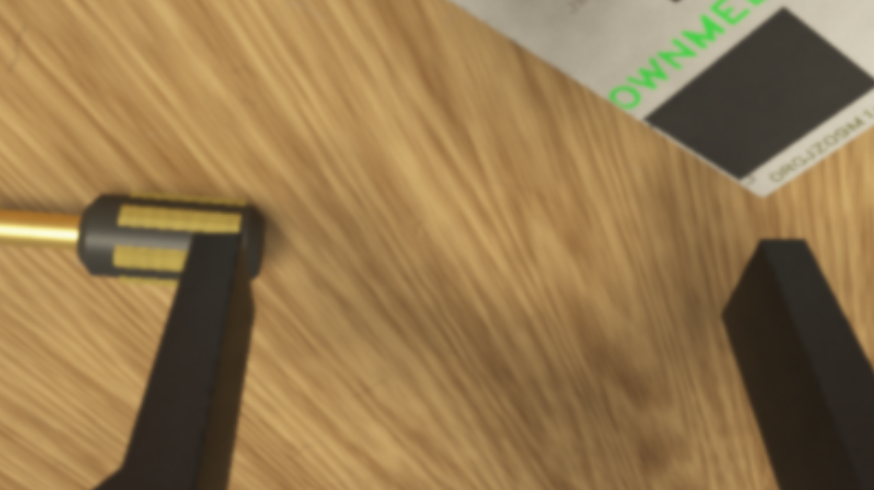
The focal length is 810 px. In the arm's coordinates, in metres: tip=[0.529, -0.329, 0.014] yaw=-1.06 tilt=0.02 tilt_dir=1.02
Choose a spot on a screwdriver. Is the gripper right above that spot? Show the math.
Screwdriver: pixel (99, 237)
Going straight down, the gripper lands at: (475, 52)
Error right in the image ~ -0.086 m
Error up in the image ~ -0.043 m
Image right, in the arm's axes = (cos(yaw), sin(yaw)) = (cos(-1.06), sin(-1.06)) = (0.489, -0.872)
Image up, in the arm's axes = (-sin(yaw), cos(yaw)) = (0.872, 0.489)
Move = error right * image right + error up * image up = -0.086 * (0.489, -0.872) + (-0.043) * (0.872, 0.489) = (-0.080, 0.054) m
Goal = tip + move = (0.529, -0.329) + (-0.080, 0.054) = (0.449, -0.275) m
Distance to move = sqrt((-0.080)**2 + 0.054**2) = 0.097 m
Lined up (within 0.02 m)? 0.097 >= 0.02, so no
